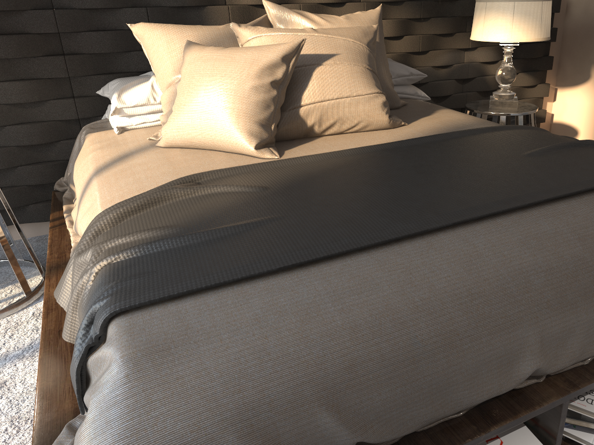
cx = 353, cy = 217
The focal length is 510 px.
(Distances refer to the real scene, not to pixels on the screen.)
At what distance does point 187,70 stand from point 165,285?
43.0 inches

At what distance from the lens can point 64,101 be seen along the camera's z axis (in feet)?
8.05

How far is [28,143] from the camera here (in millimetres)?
2438

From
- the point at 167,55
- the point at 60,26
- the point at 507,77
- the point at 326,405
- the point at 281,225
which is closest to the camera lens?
the point at 326,405

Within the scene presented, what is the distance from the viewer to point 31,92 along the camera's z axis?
7.78ft

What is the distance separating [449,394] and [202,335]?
0.51 m

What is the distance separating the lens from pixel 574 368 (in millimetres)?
1278

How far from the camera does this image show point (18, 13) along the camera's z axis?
2.27 metres

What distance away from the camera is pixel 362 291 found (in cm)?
105

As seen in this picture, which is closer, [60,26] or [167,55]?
[167,55]

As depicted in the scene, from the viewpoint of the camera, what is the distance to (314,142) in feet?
6.40

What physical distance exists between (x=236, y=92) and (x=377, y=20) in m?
1.03

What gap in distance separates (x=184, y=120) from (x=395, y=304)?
114 centimetres

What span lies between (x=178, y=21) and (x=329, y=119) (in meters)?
1.17

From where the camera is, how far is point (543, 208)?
4.53 ft

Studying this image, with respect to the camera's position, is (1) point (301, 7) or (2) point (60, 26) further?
(1) point (301, 7)

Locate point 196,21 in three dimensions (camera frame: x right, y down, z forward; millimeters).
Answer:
(-802, -1008, 2625)

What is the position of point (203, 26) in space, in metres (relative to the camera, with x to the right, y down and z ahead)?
(-0.63, -0.80, 2.15)

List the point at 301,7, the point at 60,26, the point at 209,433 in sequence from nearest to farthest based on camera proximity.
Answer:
1. the point at 209,433
2. the point at 60,26
3. the point at 301,7

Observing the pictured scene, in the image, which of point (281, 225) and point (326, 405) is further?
point (281, 225)

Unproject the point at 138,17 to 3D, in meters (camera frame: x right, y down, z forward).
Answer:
(-1.04, -0.97, 2.47)

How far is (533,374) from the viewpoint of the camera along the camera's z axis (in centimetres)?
119

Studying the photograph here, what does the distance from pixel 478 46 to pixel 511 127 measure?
166cm
